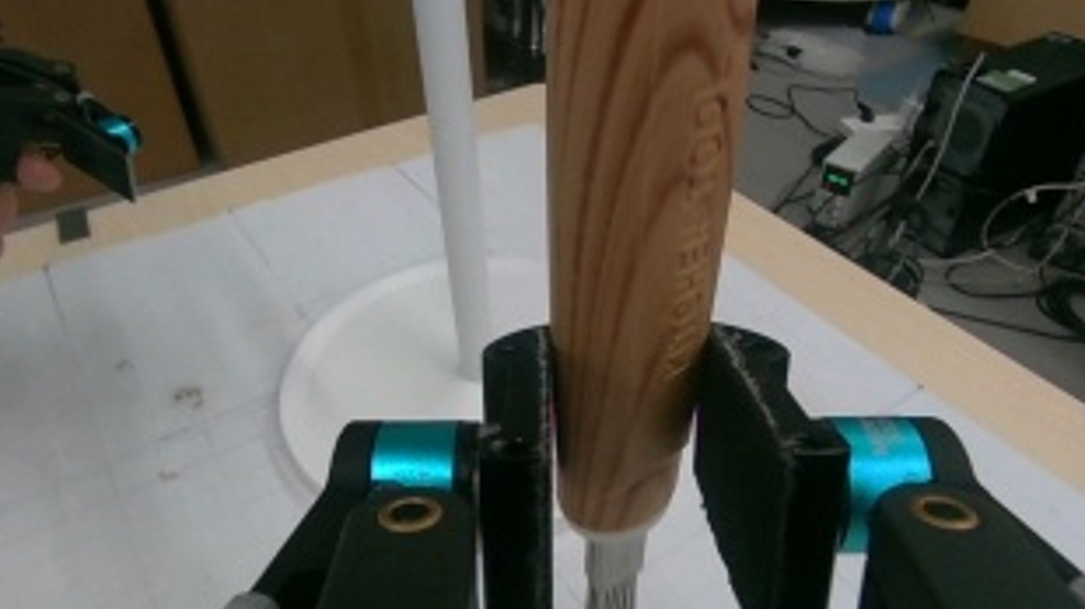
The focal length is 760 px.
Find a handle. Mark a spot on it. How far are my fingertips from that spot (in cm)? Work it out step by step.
Where the fingertips would meet: pixel (608, 407), depth ~ 11.2 cm
Handle: pixel (649, 1), depth ~ 7.0 cm
Forward = object depth - fingertip depth = 7.0 - 11.2 = -4.2 cm
Right of the fingertips ~ 0.1 cm
Down from the fingertips ~ -4.0 cm
Distance = sqrt(forward**2 + right**2 + down**2) = sqrt((-4.2)**2 + 0.1**2 + (-4.0)**2) = 5.8 cm
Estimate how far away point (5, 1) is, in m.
1.489
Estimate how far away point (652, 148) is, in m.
0.078
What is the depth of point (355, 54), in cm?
186.0
